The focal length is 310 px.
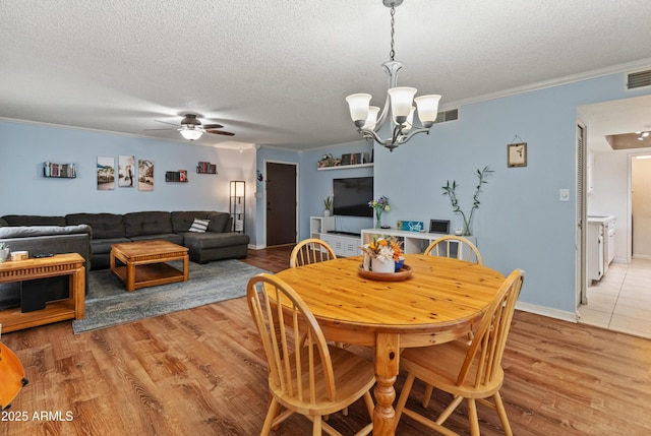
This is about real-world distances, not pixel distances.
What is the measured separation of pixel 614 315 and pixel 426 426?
2796mm

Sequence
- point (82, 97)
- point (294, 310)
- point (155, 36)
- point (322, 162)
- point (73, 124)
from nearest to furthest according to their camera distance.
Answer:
point (294, 310)
point (155, 36)
point (82, 97)
point (73, 124)
point (322, 162)

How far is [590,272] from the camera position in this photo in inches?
164

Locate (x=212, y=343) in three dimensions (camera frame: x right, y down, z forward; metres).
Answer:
(-0.93, 1.03, 2.58)

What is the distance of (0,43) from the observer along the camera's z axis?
238 cm

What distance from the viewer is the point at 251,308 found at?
137 centimetres

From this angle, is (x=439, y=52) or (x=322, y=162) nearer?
(x=439, y=52)

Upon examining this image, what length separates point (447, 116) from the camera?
393 centimetres

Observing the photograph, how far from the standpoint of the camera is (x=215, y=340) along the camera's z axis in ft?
8.59

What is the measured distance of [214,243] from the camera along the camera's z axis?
18.0 feet

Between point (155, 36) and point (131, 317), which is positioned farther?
point (131, 317)

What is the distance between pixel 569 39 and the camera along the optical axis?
231 centimetres

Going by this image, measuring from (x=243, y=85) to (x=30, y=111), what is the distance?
3308 millimetres

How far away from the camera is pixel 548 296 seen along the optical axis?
3.17 meters

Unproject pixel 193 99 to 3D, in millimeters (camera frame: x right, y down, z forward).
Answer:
(-1561, -1410, 3732)

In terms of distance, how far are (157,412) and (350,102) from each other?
2.12m

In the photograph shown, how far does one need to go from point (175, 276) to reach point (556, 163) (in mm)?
4717

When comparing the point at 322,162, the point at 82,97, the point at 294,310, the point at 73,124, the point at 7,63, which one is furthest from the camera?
the point at 322,162

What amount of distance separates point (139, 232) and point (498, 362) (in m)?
6.04

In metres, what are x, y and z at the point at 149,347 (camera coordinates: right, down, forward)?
(-1.40, 1.03, 2.50)

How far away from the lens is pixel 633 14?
6.58 feet

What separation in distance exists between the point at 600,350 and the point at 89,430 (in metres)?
3.44

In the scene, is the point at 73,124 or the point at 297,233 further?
the point at 297,233
